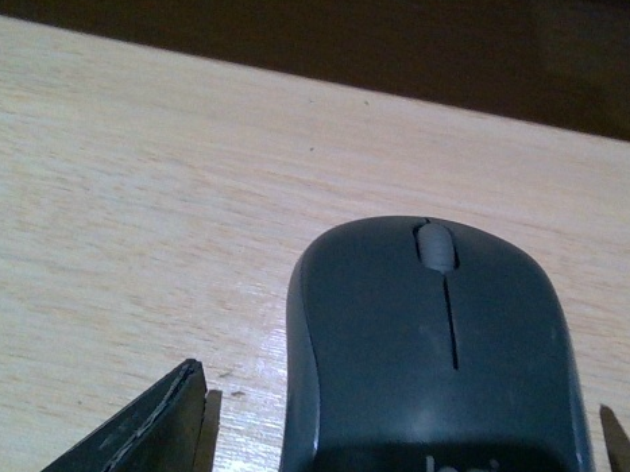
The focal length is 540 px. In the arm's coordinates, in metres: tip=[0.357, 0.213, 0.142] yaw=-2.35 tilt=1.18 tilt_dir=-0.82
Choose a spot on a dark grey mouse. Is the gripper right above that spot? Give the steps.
Dark grey mouse: pixel (436, 390)
Where the gripper would land: (417, 381)
Gap right in the picture ~ 0.000 m
Gap up in the picture ~ -0.007 m
Picture right, in the arm's axes = (cos(yaw), sin(yaw)) = (cos(-2.35), sin(-2.35)) = (-0.703, -0.711)
Picture up, in the arm's axes = (-sin(yaw), cos(yaw)) = (0.711, -0.703)
Move = gap right * picture right + gap up * picture up = 0.000 * (-0.703, -0.711) + (-0.007) * (0.711, -0.703) = (-0.005, 0.005) m
New position = tip + move = (0.357, 0.213) + (-0.005, 0.005) = (0.352, 0.218) m
Distance to move = sqrt((-0.005)**2 + 0.005**2) = 0.007 m
Lined up (within 0.02 m)? 0.007 < 0.02, so yes
